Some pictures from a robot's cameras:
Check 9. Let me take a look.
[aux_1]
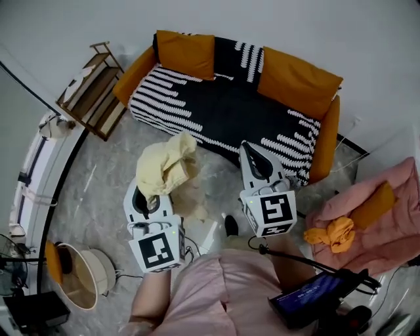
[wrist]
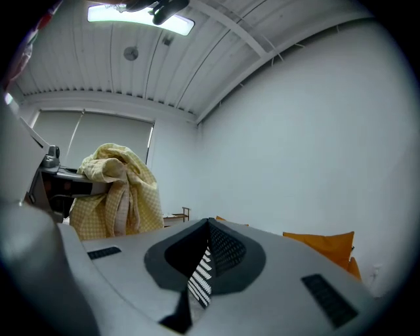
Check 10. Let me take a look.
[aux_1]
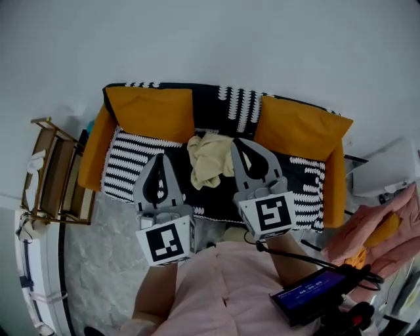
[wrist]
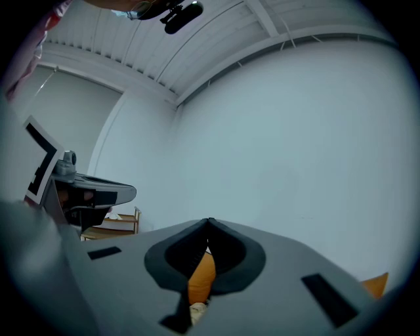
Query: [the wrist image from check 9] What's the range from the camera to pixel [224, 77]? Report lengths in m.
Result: 1.26
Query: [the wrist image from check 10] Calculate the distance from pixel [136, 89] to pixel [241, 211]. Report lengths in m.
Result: 2.13
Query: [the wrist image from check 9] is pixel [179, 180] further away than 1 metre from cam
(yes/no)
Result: yes
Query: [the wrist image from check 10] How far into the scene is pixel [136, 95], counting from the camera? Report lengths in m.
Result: 1.13
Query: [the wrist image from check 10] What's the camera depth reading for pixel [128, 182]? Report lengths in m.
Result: 1.09
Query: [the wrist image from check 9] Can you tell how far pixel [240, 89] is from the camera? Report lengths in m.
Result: 1.33
